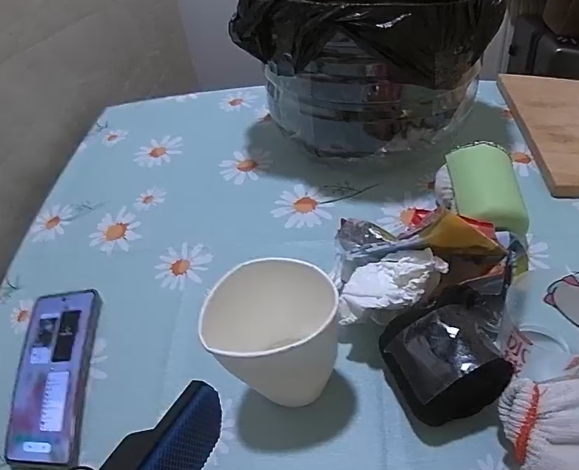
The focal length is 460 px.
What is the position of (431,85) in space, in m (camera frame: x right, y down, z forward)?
(0.119, -0.133, 0.371)

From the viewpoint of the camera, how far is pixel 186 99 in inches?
25.20

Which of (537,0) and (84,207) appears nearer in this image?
(84,207)

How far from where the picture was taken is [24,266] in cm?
44.7

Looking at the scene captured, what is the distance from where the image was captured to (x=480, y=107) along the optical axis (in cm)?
53.3

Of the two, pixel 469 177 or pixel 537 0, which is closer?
pixel 469 177

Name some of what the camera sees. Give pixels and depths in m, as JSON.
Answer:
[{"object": "black-bagged bin", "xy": [367, 58], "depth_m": 0.352}, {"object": "table", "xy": [182, 191], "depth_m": 0.487}]

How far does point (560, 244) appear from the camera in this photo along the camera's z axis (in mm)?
362

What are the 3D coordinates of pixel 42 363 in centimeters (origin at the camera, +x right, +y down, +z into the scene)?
(-22.1, 10.3, 34.5)

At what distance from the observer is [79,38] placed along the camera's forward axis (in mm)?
632

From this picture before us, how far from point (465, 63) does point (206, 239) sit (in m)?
0.289

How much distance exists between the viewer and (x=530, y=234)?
1.236ft

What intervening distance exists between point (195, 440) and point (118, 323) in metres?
0.308

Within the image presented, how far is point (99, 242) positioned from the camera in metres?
0.452

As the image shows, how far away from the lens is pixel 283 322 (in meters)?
0.293

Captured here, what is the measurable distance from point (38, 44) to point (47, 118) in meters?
0.107

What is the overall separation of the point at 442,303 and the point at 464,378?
0.183 ft

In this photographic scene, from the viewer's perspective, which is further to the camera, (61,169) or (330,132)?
(61,169)
